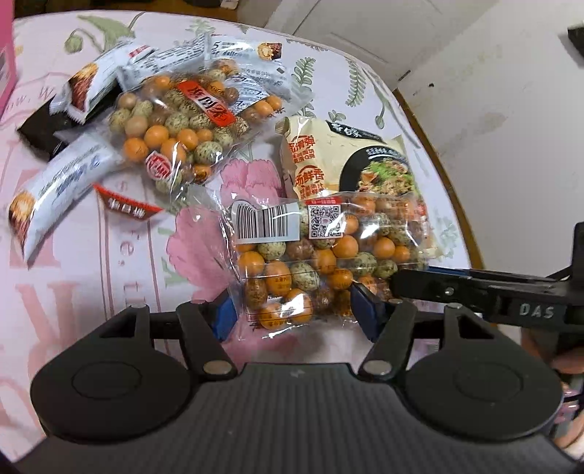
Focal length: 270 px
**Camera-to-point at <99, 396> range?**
Roughly 40 millimeters.

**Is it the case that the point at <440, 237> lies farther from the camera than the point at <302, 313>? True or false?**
true

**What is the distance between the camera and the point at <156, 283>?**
Roughly 145 millimeters from the viewpoint.

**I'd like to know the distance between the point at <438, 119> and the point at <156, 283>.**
Estimated: 1680 millimeters.

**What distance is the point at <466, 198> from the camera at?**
Roughly 1294 millimeters.

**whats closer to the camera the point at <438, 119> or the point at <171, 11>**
The point at <171, 11>, by the look of it.

